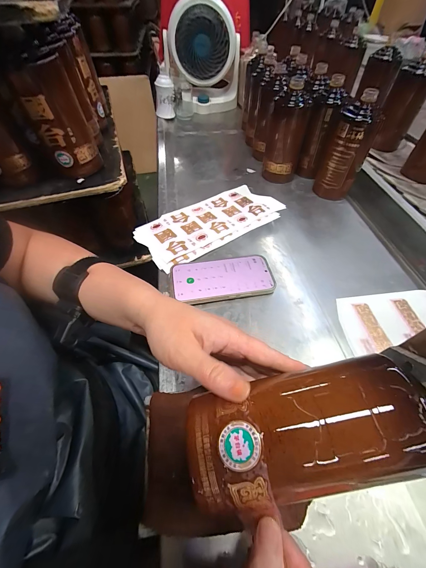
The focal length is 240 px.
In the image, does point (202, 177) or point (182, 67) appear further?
point (182, 67)

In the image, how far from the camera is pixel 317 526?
21.5 centimetres

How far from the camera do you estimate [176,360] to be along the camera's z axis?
0.192m

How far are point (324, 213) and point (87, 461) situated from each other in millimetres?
545

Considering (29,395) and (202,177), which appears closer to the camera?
(29,395)

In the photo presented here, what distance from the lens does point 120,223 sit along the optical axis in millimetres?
532

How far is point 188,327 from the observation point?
0.663 ft

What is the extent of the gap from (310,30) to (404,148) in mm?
618

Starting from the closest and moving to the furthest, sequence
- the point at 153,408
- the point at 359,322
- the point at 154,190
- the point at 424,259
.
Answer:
the point at 153,408 < the point at 359,322 < the point at 424,259 < the point at 154,190

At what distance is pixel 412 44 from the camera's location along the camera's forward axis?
1043 millimetres

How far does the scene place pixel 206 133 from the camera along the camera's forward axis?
716 mm

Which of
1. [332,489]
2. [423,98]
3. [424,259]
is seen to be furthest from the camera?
[423,98]

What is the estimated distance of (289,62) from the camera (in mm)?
610

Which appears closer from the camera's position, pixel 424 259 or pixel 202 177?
pixel 424 259

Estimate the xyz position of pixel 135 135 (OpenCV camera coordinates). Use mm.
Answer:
(-510, -991, 1601)

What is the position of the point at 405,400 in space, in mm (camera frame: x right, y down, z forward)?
(124, 75, 151)

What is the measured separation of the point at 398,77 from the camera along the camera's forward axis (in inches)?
20.94

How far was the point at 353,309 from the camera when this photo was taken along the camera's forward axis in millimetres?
356

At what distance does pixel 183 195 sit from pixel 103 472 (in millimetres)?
469

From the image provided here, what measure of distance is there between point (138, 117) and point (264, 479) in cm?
188.8

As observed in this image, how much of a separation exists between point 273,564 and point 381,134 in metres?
0.822

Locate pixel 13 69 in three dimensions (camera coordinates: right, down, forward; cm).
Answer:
(-25.3, -27.3, 31.0)

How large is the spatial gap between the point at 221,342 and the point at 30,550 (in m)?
0.226
